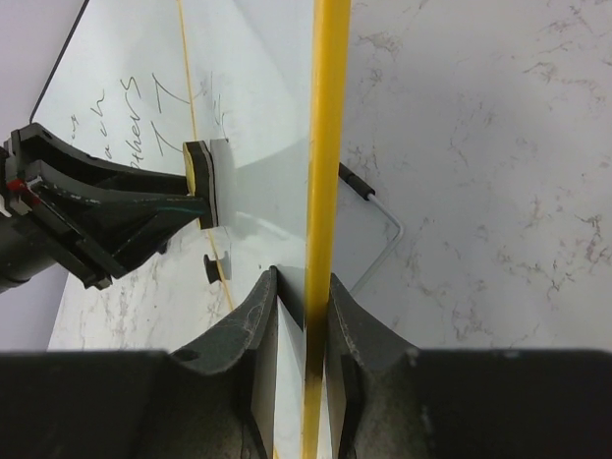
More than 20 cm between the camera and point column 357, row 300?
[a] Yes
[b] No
a

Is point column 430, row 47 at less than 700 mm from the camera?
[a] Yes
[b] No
a

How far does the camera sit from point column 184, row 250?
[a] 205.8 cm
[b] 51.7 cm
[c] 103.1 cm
b

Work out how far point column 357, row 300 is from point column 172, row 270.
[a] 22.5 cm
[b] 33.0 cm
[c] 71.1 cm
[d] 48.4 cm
b

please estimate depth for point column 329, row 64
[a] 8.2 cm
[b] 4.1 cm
a

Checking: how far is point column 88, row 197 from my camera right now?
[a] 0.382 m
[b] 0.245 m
b

